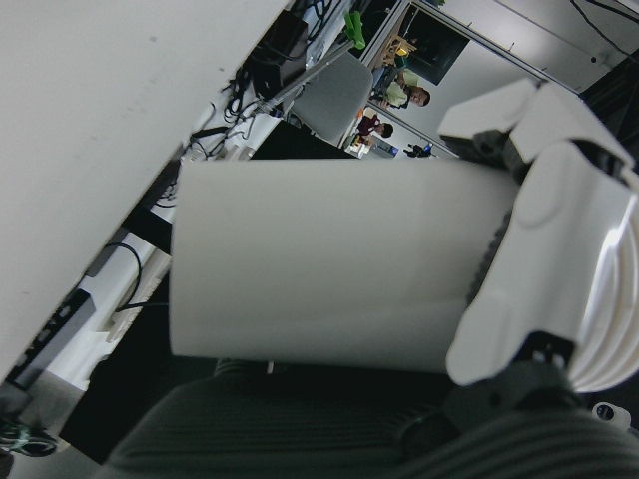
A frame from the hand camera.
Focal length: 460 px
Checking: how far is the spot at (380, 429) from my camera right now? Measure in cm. around 9.2 centimetres
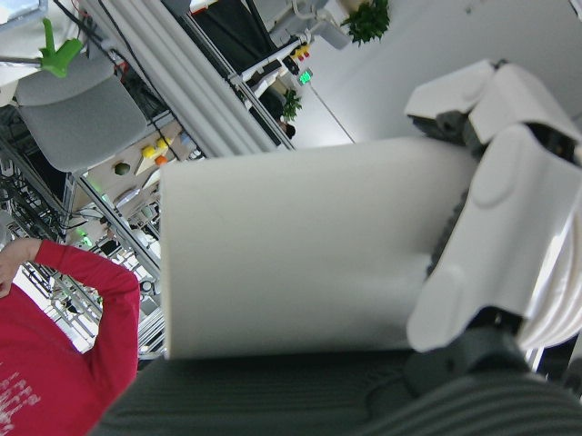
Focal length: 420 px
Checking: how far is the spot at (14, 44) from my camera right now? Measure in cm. around 85.5 centimetres
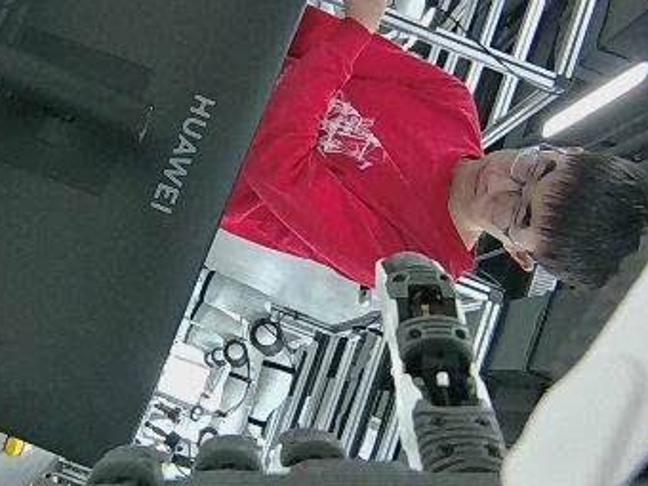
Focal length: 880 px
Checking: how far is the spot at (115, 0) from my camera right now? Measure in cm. around 77.1 centimetres
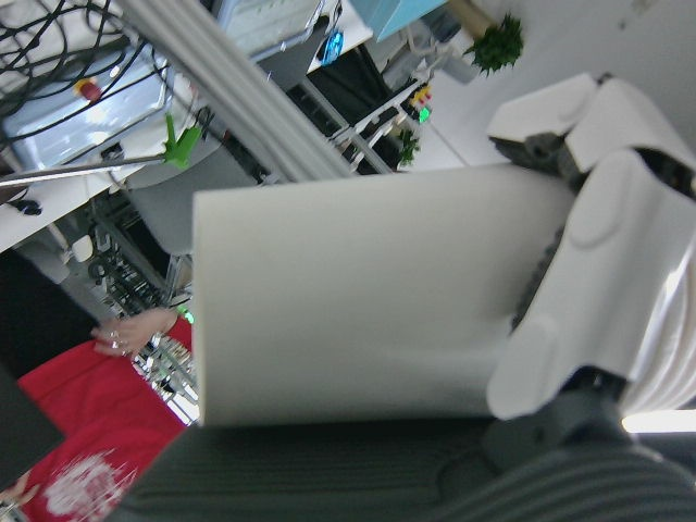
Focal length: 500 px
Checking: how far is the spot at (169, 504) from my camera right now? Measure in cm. around 9.8 centimetres
